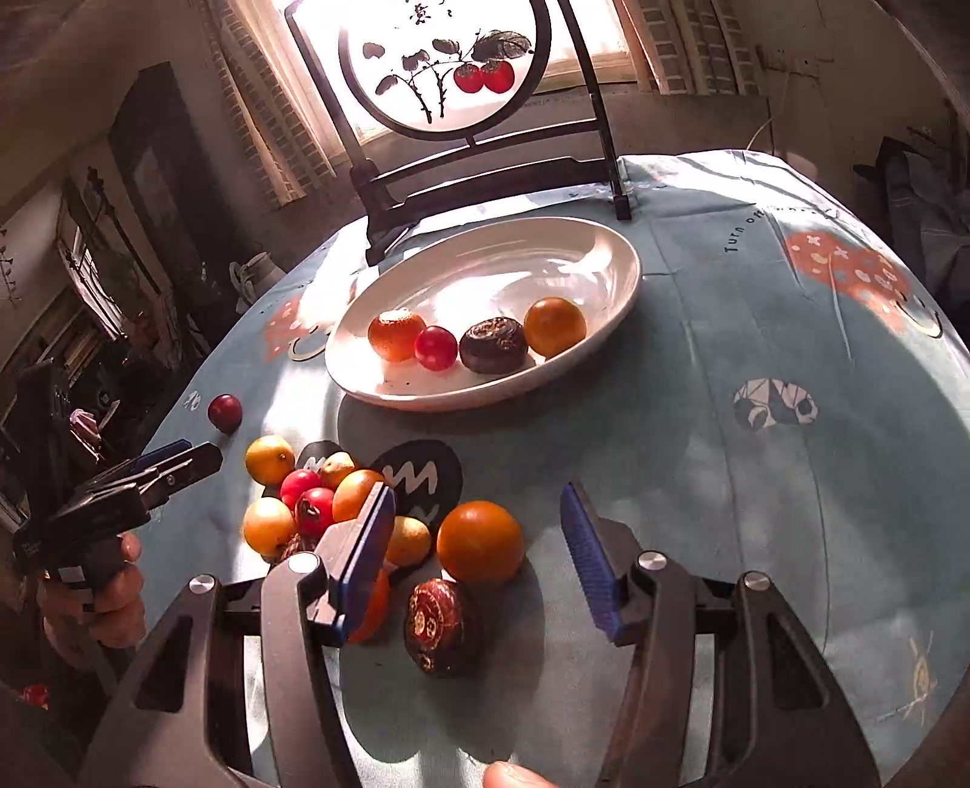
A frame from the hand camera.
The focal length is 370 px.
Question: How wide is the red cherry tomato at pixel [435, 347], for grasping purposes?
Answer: 0.031 m.

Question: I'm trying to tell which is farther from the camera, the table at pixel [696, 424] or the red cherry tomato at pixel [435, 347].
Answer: The red cherry tomato.

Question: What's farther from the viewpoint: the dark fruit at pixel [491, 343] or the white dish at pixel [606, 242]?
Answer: The white dish.

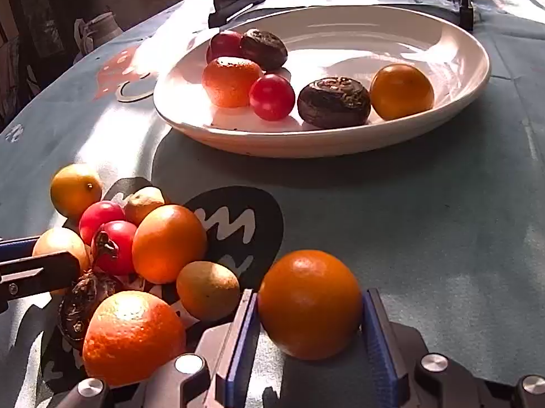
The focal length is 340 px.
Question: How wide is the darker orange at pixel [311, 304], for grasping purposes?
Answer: 0.036 m.

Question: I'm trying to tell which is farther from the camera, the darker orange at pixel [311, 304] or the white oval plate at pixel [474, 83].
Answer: The white oval plate.

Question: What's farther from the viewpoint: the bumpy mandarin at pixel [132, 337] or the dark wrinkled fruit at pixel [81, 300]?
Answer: The dark wrinkled fruit.

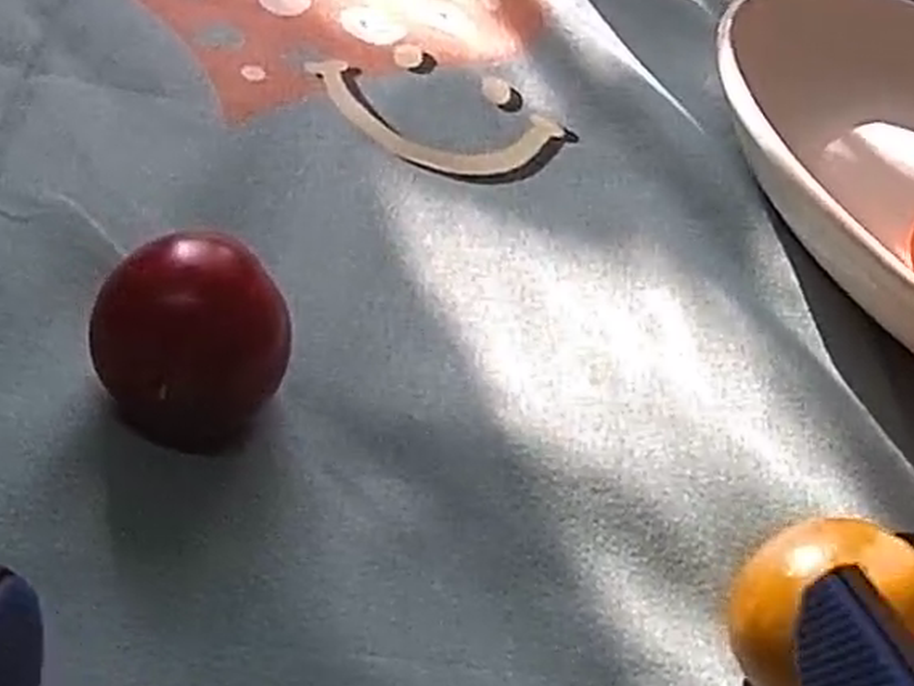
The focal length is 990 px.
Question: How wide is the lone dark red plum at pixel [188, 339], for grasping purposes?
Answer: 0.040 m.

